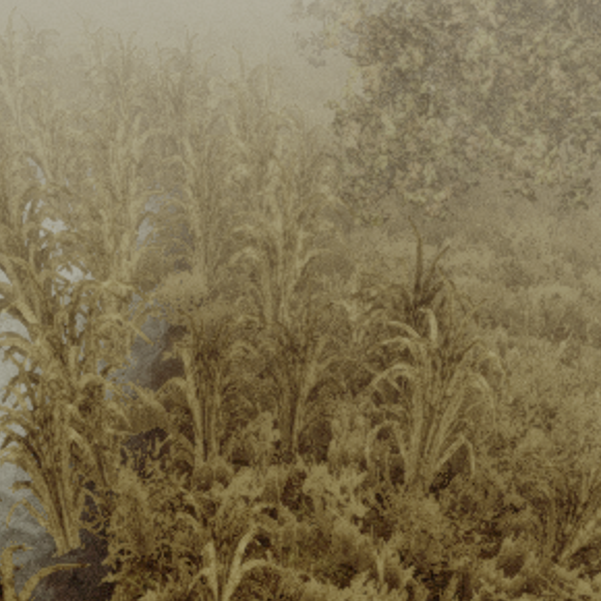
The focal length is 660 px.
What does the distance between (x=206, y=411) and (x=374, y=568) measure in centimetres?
147

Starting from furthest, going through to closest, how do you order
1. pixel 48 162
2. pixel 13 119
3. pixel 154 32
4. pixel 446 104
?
pixel 154 32 > pixel 13 119 > pixel 446 104 > pixel 48 162

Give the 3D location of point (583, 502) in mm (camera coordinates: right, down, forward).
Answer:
(1609, 1157, 4539)

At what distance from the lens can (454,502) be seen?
5.34 m

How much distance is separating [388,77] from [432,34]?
771 mm

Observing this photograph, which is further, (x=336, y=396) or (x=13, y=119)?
(x=13, y=119)

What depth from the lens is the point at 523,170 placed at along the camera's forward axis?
7824mm

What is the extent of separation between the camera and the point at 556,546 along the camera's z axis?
4.69 m

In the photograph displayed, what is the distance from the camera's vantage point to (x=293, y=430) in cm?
550

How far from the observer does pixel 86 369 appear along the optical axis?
4452 mm

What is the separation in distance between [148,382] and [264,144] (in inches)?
122

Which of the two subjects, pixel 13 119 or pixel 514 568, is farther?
pixel 13 119

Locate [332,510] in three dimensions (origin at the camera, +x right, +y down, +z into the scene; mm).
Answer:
(166, 1389, 4815)

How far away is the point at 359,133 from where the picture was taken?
7697 millimetres

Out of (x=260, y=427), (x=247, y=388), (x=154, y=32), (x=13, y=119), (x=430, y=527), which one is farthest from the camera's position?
(x=154, y=32)

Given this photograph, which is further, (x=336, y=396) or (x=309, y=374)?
(x=336, y=396)

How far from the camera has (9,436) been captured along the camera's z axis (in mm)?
4266

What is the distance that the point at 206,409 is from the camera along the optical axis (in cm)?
489

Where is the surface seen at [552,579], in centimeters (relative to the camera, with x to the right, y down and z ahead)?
(146, 166, 469)

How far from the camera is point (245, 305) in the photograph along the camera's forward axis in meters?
6.78

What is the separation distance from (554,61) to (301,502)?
5.16m

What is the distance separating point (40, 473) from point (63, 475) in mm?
164

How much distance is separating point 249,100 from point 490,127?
3.04 m
